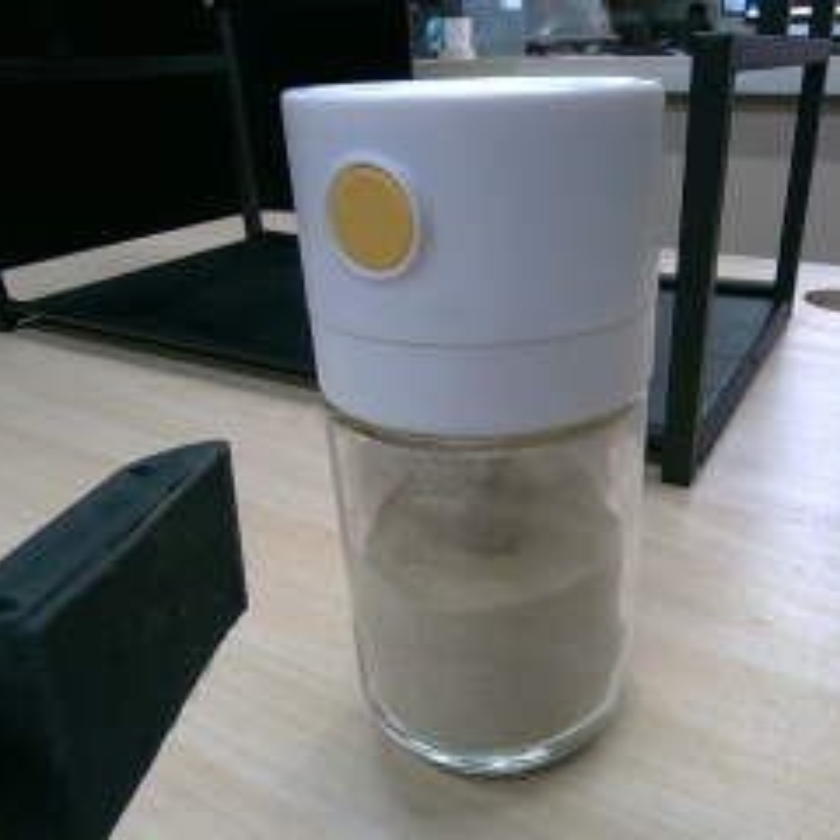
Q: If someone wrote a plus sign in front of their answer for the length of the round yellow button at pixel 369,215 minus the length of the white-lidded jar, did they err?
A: yes
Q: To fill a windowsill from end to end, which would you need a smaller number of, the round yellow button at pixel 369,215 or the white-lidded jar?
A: the white-lidded jar
